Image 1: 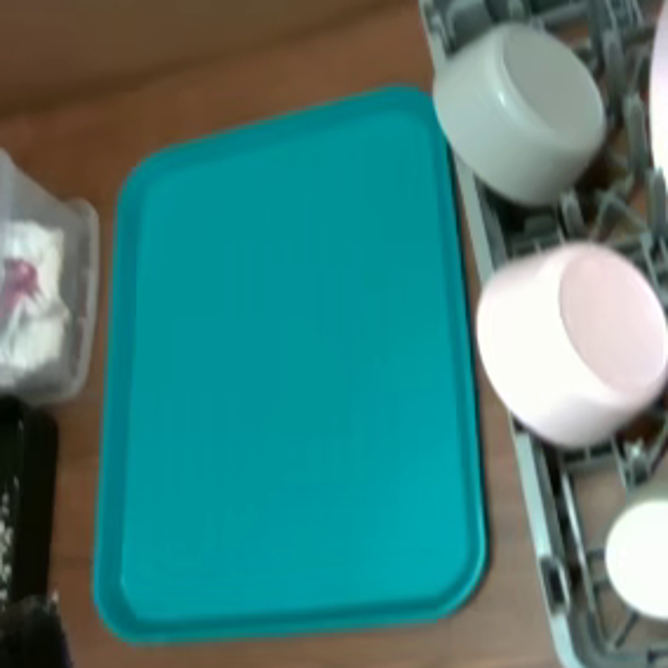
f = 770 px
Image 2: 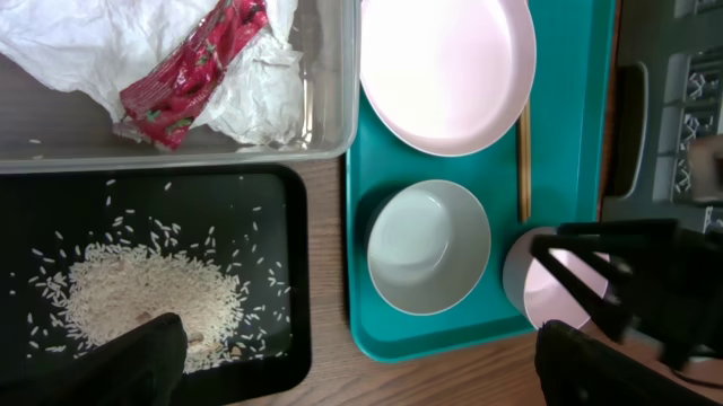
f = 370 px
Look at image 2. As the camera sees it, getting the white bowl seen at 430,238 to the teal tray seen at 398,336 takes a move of 3 cm left, 10 cm down and 1 cm forward.
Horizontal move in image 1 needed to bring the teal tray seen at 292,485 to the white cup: right.
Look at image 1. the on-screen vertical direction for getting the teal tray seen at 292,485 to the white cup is up
